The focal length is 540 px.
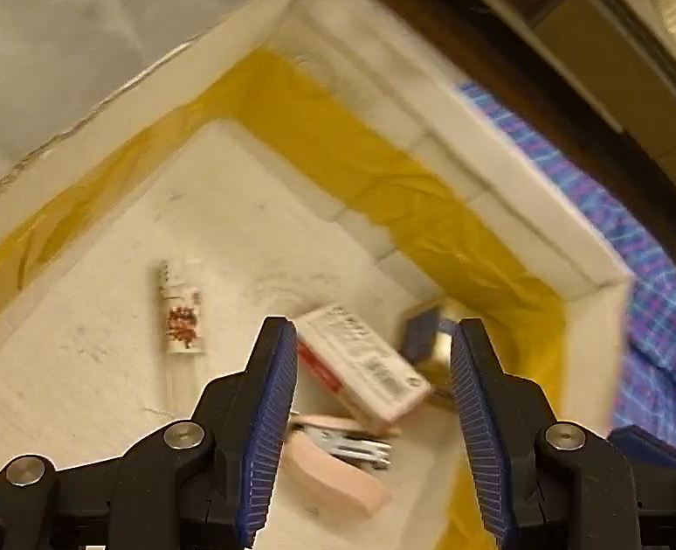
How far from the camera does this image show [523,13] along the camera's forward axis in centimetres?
127.8

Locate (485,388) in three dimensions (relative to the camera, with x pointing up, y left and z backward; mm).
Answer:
(-21, -26, -94)

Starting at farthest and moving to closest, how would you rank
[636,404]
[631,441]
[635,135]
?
[635,135] → [636,404] → [631,441]

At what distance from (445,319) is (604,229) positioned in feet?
0.92

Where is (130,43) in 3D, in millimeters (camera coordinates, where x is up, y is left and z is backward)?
(136, 129, -290)

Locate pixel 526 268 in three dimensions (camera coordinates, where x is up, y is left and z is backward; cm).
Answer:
(0.2, -10.1, -27.8)

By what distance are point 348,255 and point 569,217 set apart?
0.13 m

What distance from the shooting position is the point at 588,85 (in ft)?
4.35

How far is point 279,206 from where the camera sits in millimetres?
302

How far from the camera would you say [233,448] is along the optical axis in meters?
0.08

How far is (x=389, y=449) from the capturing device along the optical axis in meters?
0.28

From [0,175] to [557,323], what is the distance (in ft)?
0.99

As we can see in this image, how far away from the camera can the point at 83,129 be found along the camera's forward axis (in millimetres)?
128

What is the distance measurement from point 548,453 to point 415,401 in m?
0.18

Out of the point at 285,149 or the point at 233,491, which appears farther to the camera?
the point at 285,149

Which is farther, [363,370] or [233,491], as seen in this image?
[363,370]

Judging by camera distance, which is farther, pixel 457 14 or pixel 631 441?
pixel 457 14

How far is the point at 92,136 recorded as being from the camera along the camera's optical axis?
0.456 feet

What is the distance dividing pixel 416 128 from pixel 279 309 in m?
0.12

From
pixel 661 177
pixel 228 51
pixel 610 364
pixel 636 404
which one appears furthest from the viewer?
pixel 661 177

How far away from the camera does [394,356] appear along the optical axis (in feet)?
0.89

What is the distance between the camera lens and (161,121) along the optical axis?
194mm

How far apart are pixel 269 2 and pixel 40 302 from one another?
16.3 cm
